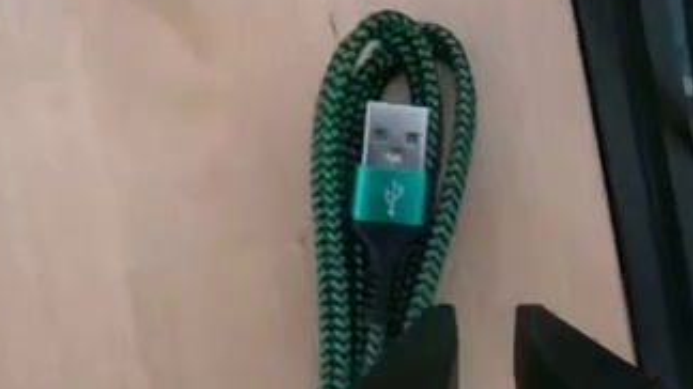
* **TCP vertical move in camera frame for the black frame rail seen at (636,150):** Up.
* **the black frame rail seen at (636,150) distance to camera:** 15.1 centimetres.
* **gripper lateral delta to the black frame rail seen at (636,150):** 3.5 centimetres right.
